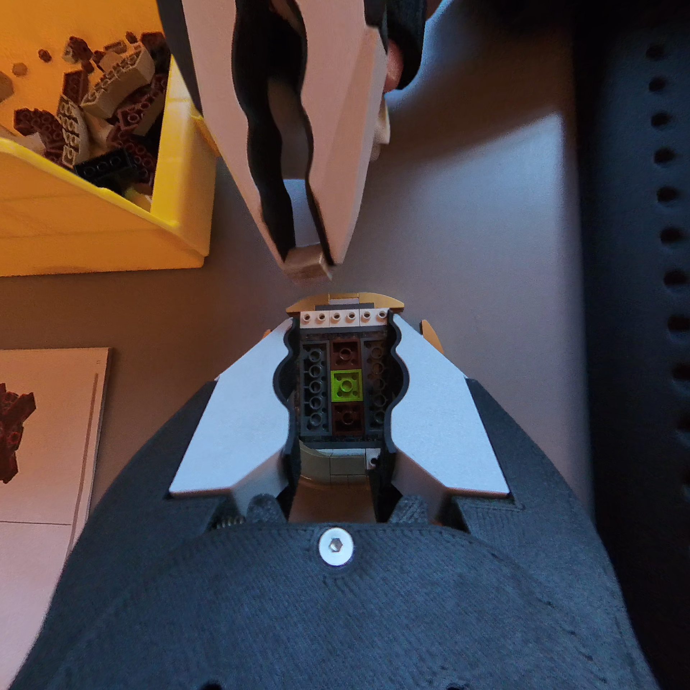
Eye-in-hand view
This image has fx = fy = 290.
### Which of the two, pixel [444, 383] or pixel [446, 255], is further from the camera?
A. pixel [446, 255]
B. pixel [444, 383]
A

### which one closer to camera, pixel [481, 83] or pixel [529, 564]?
A. pixel [529, 564]
B. pixel [481, 83]
A

### Which sits in front relative to the camera, pixel [81, 111] or pixel [232, 355]?
A. pixel [81, 111]
B. pixel [232, 355]
B

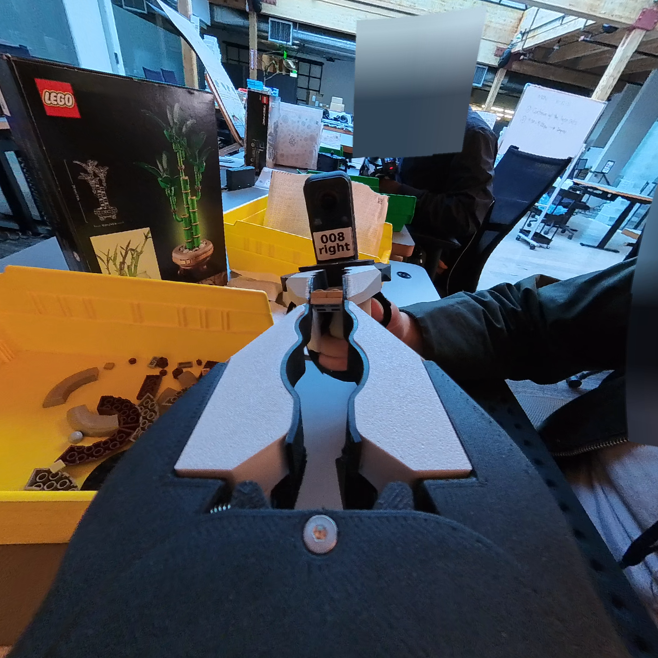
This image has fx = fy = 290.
### Which of the two, pixel [222, 416] or pixel [13, 128], is further from the camera?
A. pixel [13, 128]
B. pixel [222, 416]
A

### which one closer to camera, pixel [605, 435] or pixel [222, 471]?
A. pixel [222, 471]
B. pixel [605, 435]
A

### Which sits in front relative to the camera, pixel [121, 0] or pixel [182, 469]?
A. pixel [121, 0]
B. pixel [182, 469]
B

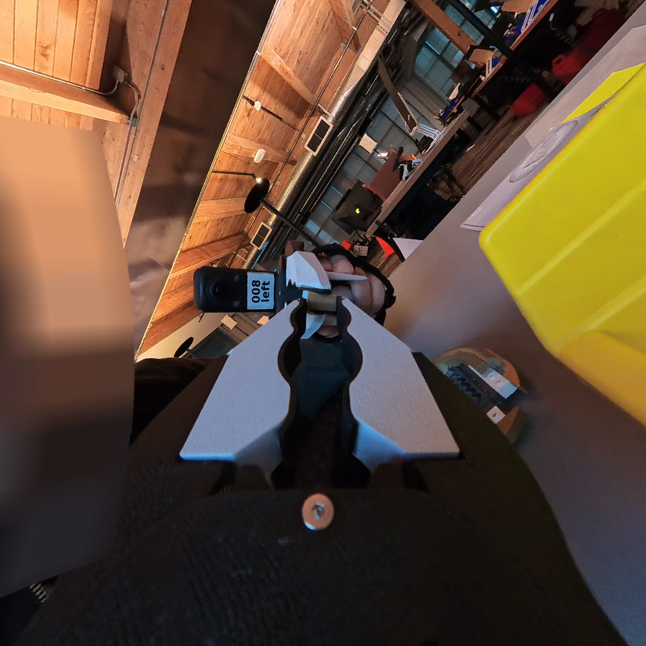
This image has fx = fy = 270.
### Which of the two, pixel [623, 157] or pixel [98, 83], is further from the camera?
A. pixel [623, 157]
B. pixel [98, 83]
B

### which one closer to camera, pixel [474, 390] or pixel [161, 68]?
A. pixel [161, 68]
B. pixel [474, 390]
B

### Which sits in front relative to the camera, pixel [40, 603] or pixel [566, 66]?
A. pixel [566, 66]
B. pixel [40, 603]
B

